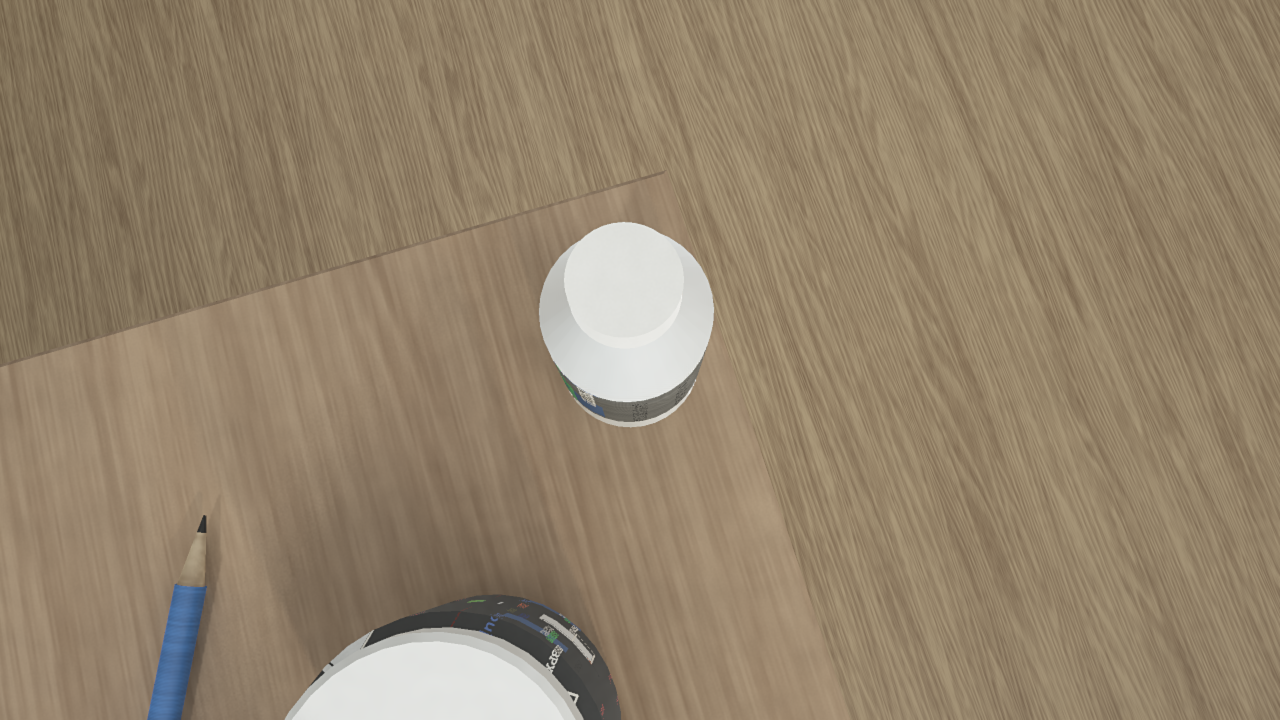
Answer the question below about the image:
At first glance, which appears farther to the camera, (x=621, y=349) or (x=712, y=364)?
(x=712, y=364)

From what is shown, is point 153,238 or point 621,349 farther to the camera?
point 153,238

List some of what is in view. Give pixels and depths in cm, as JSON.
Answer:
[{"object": "bottle", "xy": [627, 323], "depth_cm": 22.1}]

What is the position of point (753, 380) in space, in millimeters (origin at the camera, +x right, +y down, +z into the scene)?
(147, 27, 1157)

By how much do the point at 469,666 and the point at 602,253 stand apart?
10.5 centimetres

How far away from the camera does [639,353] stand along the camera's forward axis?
0.775 ft

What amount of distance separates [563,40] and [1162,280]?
87.1 centimetres

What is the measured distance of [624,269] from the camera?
0.224m

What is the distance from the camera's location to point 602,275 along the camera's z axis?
22.4 cm

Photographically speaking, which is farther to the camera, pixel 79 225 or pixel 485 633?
pixel 79 225

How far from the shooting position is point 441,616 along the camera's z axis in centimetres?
23.1

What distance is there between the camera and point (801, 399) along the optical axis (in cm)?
115.1

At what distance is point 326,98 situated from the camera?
1237 millimetres

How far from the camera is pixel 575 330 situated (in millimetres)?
238

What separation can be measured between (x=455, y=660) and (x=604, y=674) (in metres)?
0.078

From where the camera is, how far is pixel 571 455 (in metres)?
0.316

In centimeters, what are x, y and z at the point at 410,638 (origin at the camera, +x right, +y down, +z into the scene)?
(-5.5, 6.6, 21.3)

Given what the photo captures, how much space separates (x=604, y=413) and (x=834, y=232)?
3.158 feet
